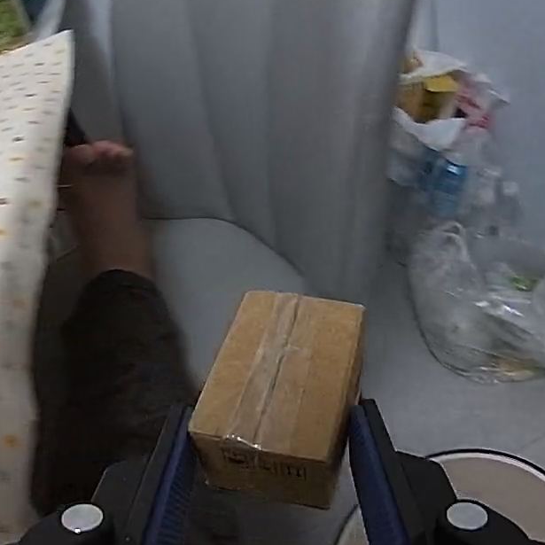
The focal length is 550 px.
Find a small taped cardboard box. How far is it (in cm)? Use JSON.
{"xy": [281, 389], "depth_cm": 11.9}
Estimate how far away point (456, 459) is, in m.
0.472
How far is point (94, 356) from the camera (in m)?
0.500
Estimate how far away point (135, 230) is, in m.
0.620
